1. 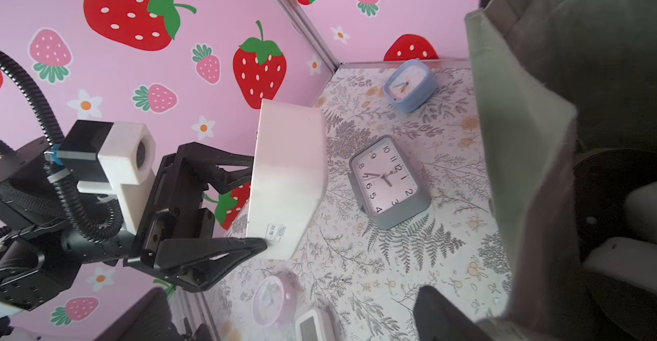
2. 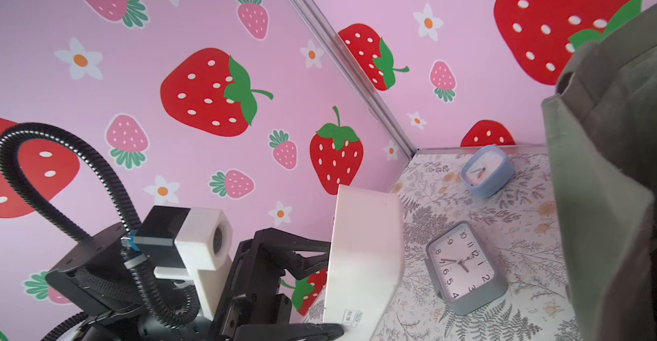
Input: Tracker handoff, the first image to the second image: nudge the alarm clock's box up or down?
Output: Down
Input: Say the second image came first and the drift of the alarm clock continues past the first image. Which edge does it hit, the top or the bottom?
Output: The top
